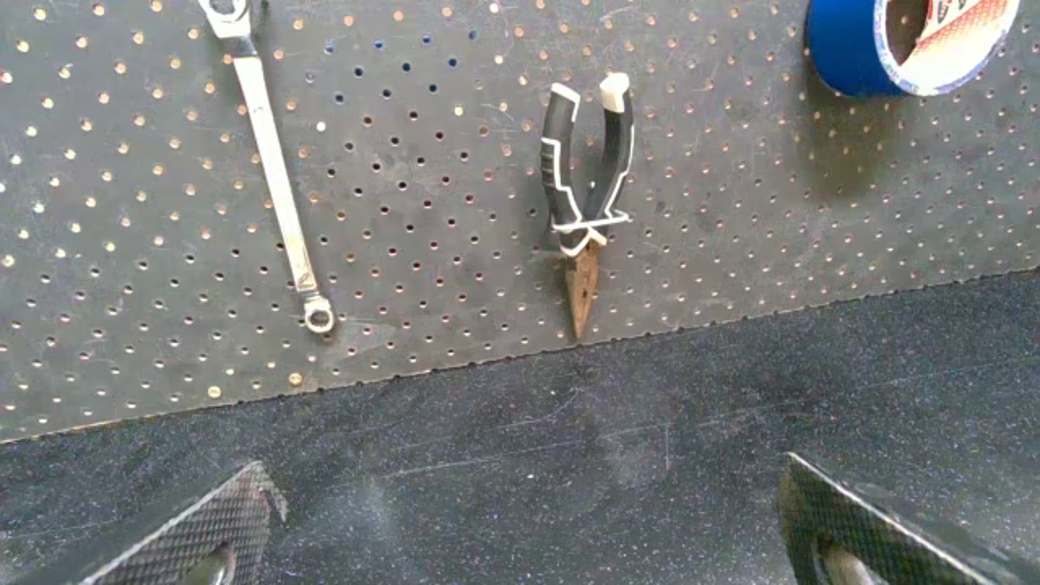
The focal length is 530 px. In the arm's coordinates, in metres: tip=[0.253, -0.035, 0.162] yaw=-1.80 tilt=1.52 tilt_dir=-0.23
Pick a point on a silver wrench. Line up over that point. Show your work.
Silver wrench: at (278, 163)
Where the gripper would land: below the image
Error right in the image ~ -0.141 m
Error up in the image ~ 0.213 m
Image right, in the arm's axes = (cos(yaw), sin(yaw)) = (cos(-1.80), sin(-1.80)) = (-0.227, -0.974)
Image up, in the arm's axes = (-sin(yaw), cos(yaw)) = (0.974, -0.227)
Move = error right * image right + error up * image up = -0.141 * (-0.227, -0.974) + 0.213 * (0.974, -0.227) = (0.239, 0.089) m
Goal = tip + move = (0.253, -0.035) + (0.239, 0.089) = (0.492, 0.054) m
Length of the move = sqrt(0.239**2 + 0.089**2) = 0.255 m
Lined up to begin with (within 0.02 m)? 0.255 >= 0.02, so no
